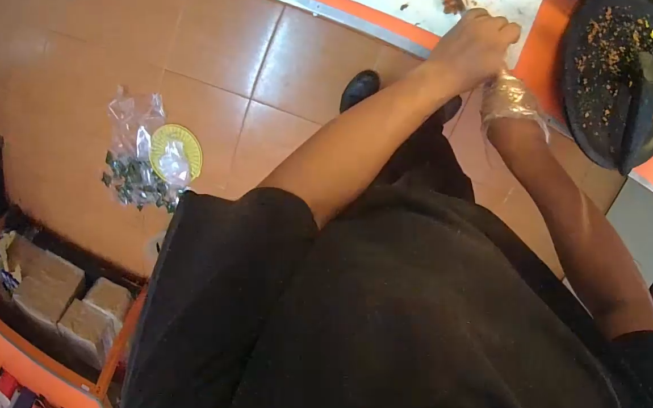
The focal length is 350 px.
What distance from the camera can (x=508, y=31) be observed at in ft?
1.141

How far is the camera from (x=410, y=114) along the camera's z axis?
359 mm

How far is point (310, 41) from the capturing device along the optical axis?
3.802 feet

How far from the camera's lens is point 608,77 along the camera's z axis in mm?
410

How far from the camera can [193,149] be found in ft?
4.459

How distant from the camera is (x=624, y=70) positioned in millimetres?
396

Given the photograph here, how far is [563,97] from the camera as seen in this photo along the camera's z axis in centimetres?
41.6

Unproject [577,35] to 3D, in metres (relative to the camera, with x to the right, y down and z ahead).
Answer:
(0.366, -0.254, 0.375)

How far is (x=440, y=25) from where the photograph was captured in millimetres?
422

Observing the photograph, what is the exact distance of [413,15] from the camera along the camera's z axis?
415 millimetres
